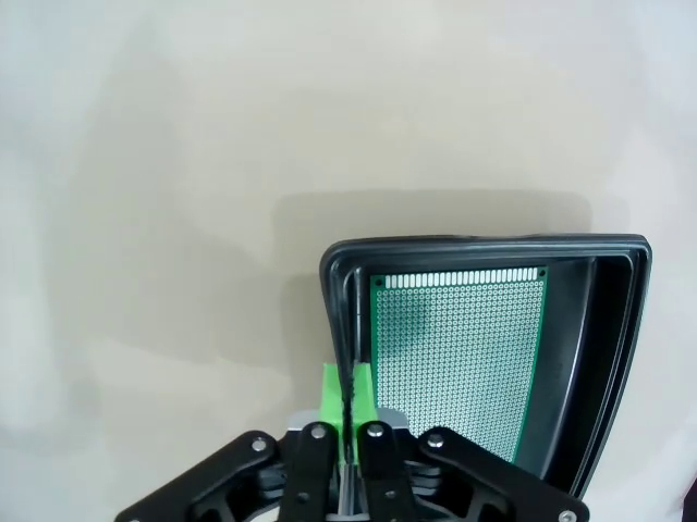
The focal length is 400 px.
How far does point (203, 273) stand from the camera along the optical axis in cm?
15.4

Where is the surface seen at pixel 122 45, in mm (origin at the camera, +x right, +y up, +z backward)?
(-93, 91, -125)

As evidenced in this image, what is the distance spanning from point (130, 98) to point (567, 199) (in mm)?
191

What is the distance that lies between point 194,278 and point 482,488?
0.428 ft

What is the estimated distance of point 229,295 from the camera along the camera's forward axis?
157mm

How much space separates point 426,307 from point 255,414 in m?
0.094

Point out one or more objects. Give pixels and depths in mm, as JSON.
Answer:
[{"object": "tray", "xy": [610, 327], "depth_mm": 154}, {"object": "board", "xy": [457, 360], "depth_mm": 171}]

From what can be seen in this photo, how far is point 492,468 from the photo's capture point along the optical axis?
89mm

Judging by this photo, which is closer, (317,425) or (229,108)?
(317,425)

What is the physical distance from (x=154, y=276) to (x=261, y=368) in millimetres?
62

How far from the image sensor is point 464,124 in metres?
0.144

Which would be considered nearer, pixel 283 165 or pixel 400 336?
pixel 283 165

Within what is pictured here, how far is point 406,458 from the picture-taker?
98 mm

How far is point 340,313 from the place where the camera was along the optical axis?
121mm

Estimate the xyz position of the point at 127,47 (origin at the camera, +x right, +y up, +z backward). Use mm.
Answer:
(-90, 90, -125)

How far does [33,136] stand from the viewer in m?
0.131

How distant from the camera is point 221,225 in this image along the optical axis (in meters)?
0.149
